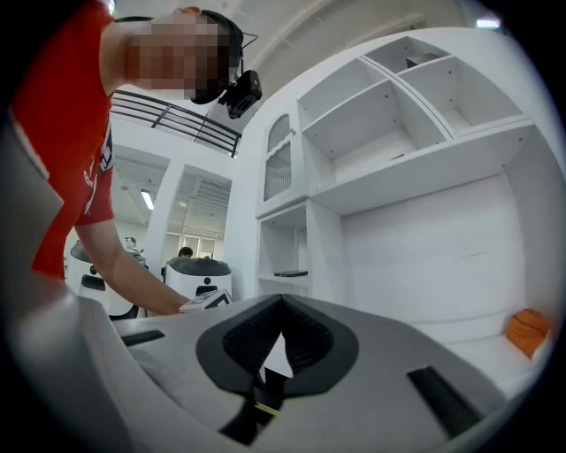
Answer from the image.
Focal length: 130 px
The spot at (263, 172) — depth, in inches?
~24.1 inches.

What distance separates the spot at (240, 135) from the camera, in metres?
~2.365 metres.

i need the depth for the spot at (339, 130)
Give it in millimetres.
~444 millimetres.

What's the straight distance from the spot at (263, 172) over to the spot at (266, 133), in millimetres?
~317 millimetres.

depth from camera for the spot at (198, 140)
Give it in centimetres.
~190.7 centimetres.

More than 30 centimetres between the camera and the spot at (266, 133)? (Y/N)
Y.

